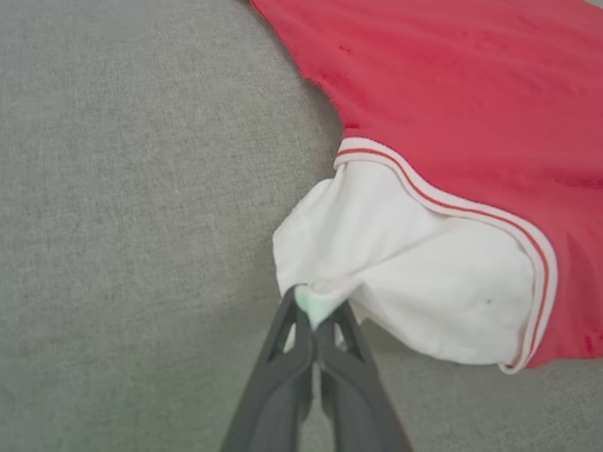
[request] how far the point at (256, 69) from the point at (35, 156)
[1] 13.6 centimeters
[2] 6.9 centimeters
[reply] 1
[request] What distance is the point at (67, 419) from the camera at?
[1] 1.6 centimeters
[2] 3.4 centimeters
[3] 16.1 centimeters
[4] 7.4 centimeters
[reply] 3
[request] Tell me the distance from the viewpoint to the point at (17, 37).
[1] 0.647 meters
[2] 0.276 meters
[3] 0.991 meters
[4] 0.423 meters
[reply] 2
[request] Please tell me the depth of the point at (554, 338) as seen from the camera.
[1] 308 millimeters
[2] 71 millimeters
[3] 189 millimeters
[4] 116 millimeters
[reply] 3
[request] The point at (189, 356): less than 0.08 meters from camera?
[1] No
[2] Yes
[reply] 1
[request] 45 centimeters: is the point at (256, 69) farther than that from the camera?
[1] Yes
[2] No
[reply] 2
